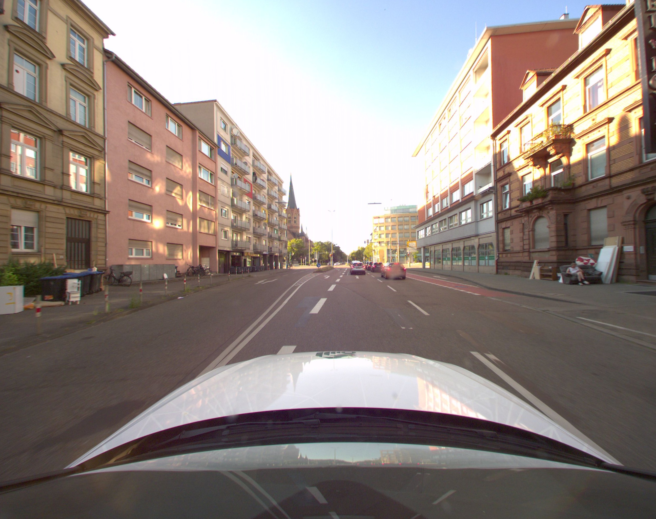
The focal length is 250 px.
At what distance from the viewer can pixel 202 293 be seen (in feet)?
45.9

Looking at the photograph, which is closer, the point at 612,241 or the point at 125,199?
the point at 612,241

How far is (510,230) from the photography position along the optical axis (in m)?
21.5

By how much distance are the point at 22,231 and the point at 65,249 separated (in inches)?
73.6

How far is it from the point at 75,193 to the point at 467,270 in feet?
113

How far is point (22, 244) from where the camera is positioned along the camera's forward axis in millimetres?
12174

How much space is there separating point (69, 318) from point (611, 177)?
24.0 meters

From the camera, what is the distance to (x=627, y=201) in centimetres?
1214

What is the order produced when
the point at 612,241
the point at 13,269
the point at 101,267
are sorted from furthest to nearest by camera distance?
1. the point at 101,267
2. the point at 612,241
3. the point at 13,269

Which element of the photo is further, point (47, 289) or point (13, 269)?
point (47, 289)

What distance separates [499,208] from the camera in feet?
74.0

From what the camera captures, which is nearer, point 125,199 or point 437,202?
point 125,199

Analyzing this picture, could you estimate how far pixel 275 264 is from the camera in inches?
2488

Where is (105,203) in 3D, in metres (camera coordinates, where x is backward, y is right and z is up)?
(-16.10, -14.90, 3.52)

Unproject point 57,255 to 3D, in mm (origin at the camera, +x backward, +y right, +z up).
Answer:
(-13353, -14990, 163)

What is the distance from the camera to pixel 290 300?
9.74 metres

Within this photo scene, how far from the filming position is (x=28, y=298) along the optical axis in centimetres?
880

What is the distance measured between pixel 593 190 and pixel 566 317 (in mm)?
12257

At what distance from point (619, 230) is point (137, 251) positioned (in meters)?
30.6

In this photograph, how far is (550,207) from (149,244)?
95.0 ft

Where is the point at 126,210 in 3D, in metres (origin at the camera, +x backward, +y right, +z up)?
(-17.78, -14.94, 3.42)

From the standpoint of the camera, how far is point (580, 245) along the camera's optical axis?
14761 millimetres

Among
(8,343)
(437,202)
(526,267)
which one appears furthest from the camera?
(437,202)
